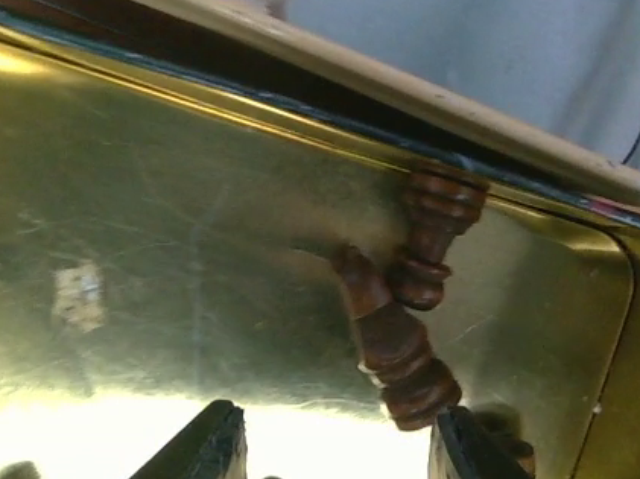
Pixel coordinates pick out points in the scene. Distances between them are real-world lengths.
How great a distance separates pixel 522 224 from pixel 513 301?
1.8 centimetres

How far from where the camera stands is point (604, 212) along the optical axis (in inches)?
3.23

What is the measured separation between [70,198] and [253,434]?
0.067 m

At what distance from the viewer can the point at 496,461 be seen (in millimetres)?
72

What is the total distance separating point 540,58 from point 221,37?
77 mm

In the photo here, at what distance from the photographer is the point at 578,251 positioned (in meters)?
0.131

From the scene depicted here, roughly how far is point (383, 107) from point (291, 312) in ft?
0.206

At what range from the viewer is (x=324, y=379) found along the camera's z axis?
0.449 ft

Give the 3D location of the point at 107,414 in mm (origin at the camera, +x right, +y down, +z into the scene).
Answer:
(-48, 40, 137)

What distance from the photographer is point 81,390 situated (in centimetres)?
13.7

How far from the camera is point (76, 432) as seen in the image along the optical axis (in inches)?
5.41

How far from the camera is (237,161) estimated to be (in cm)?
13.2

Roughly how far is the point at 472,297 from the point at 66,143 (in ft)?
0.316

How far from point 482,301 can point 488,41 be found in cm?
5.8

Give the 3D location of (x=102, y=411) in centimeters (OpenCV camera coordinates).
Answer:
(-4.9, 3.9, 13.7)

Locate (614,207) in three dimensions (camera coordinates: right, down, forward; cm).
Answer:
(4.2, -0.5, 8.3)

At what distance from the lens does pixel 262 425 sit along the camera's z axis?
137 mm

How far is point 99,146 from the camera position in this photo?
0.132 metres
